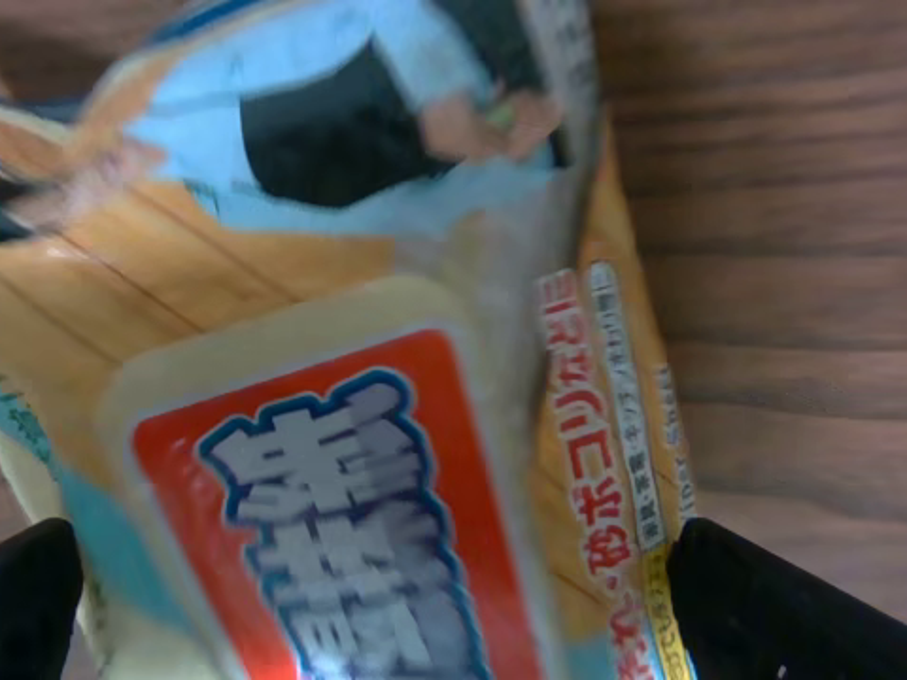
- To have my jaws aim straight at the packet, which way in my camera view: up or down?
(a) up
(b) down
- a
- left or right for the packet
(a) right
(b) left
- b
